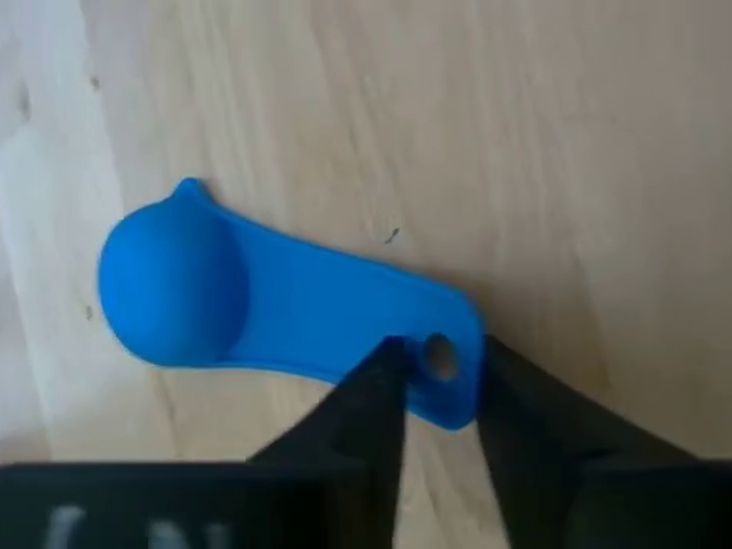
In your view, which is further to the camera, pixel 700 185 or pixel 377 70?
pixel 377 70

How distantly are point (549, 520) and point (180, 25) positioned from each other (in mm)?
154

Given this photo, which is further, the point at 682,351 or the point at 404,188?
the point at 404,188

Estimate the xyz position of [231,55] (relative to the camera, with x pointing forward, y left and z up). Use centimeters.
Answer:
(13.6, 3.6, 5.9)

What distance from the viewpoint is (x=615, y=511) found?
4.9cm

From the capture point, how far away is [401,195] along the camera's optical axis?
111 mm

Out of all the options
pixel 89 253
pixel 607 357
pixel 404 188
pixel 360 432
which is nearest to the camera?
pixel 360 432

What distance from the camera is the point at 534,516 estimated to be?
0.071m

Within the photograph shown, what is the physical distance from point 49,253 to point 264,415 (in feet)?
0.405

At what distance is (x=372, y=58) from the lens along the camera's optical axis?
0.112 m

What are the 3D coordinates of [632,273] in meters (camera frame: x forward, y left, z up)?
(0.087, -0.048, 0.000)

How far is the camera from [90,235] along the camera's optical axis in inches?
7.24

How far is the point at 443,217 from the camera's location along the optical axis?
10.6cm

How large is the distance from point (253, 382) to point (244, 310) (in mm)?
22

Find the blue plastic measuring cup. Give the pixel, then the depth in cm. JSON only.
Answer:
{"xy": [270, 298], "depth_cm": 12.8}

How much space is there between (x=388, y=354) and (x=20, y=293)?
196 mm

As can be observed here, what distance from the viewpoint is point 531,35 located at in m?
0.092

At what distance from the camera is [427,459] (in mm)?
114
